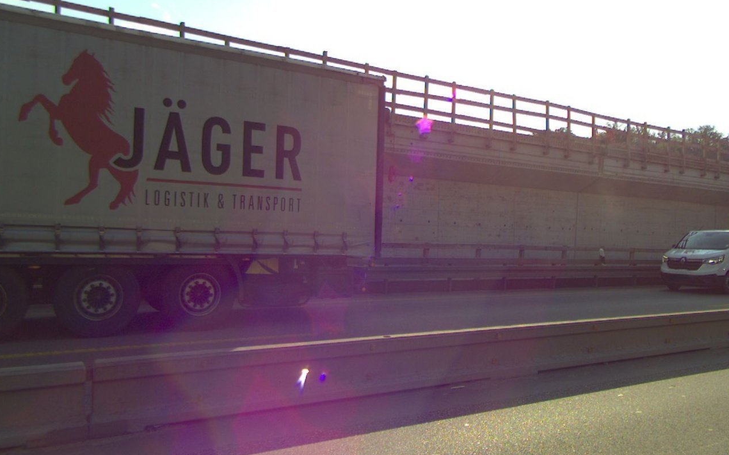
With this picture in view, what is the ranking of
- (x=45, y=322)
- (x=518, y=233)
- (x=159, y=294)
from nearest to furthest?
(x=45, y=322) → (x=159, y=294) → (x=518, y=233)

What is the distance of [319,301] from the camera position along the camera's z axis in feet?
37.3

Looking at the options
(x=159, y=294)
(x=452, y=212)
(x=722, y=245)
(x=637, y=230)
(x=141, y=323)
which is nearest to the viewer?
(x=141, y=323)

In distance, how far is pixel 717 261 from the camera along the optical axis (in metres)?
16.5

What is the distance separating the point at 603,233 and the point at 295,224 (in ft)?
60.7

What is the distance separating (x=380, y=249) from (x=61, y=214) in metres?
4.74

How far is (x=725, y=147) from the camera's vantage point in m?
26.1

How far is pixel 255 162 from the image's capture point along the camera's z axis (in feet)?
27.8

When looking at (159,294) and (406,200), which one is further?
(406,200)

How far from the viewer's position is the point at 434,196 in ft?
63.0

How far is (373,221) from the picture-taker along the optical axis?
373 inches

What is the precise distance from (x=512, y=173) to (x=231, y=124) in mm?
14164

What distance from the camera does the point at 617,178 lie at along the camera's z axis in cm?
2273

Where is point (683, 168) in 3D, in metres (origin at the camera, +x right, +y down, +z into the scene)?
(14.21, -2.51, 24.62)

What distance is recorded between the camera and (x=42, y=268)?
25.1ft

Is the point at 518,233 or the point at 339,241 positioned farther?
the point at 518,233

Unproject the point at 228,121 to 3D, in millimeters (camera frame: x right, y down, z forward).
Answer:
(-1966, -1467, 8220)

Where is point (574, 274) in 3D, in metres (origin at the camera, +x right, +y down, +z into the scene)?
(7.05, 1.52, 18.66)

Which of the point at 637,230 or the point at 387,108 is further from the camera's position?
the point at 637,230

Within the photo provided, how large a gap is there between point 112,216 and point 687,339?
7895mm

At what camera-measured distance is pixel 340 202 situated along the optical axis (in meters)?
9.14

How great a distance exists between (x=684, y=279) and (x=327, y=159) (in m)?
13.3

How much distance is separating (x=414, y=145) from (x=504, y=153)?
3820 millimetres
